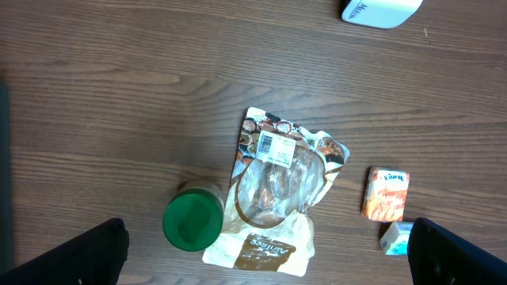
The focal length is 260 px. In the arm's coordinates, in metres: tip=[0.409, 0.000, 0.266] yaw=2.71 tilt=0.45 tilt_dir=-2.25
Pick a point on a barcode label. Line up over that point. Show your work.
Barcode label: pixel (277, 146)
Going straight down, the gripper lands at: (231, 163)
Gap right in the picture ≈ 0.060 m
Gap up in the picture ≈ 0.025 m
Picture right, in the arm's axes = (cos(yaw), sin(yaw)) = (cos(2.71), sin(2.71)) = (-0.908, 0.418)
Picture up, in the arm's axes = (-sin(yaw), cos(yaw)) = (-0.418, -0.908)
Move = gap right × picture right + gap up × picture up = 0.060 × (-0.908, 0.418) + 0.025 × (-0.418, -0.908) = (-0.065, 0.002) m
Target = tip + move = (0.409, 0.000) + (-0.065, 0.002) = (0.344, 0.002) m
Length of the move = √((-0.065)² + 0.002²) = 0.065 m
Lined up before the move (within 0.02 m)? 0.065 ≥ 0.02, so no
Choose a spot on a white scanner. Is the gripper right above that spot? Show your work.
White scanner: pixel (383, 14)
Going straight down, the gripper lands at: (231, 163)
Gap right in the picture ≈ 0.201 m
Gap up in the picture ≈ 0.205 m
Picture right, in the arm's axes = (cos(yaw), sin(yaw)) = (cos(2.71), sin(2.71)) = (-0.908, 0.418)
Picture up, in the arm's axes = (-sin(yaw), cos(yaw)) = (-0.418, -0.908)
Move = gap right × picture right + gap up × picture up = 0.201 × (-0.908, 0.418) + 0.205 × (-0.418, -0.908) = (-0.268, -0.102) m
Target = tip + move = (0.409, 0.000) + (-0.268, -0.102) = (0.141, -0.102) m
Length of the move = √((-0.268)² + (-0.102)²) = 0.287 m
Lined up (within 0.02 m)? 0.287 ≥ 0.02, so no
